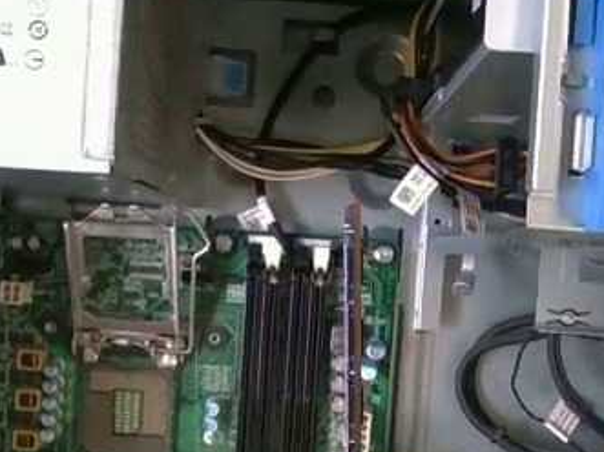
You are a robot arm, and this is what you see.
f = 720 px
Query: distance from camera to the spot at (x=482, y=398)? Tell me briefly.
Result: 0.340 metres from the camera.
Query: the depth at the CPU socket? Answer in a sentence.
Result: It's 0.324 metres away.
